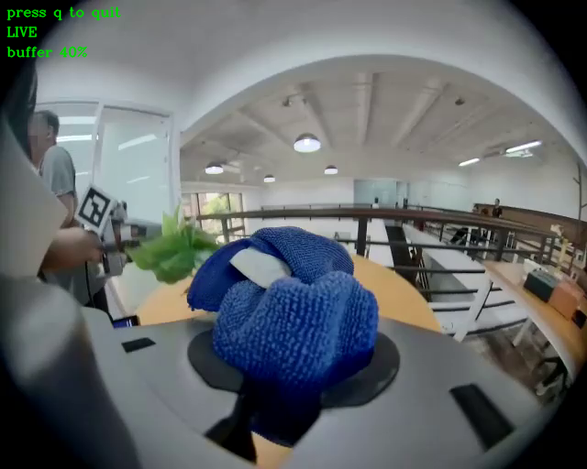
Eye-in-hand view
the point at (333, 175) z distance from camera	19.4 ft.
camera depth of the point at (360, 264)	2.1 ft.
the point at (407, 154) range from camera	14.4 ft.
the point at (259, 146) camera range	15.5 ft.
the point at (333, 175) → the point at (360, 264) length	20.2 ft.
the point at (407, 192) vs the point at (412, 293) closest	The point at (412, 293).
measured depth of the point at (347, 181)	19.0 ft.
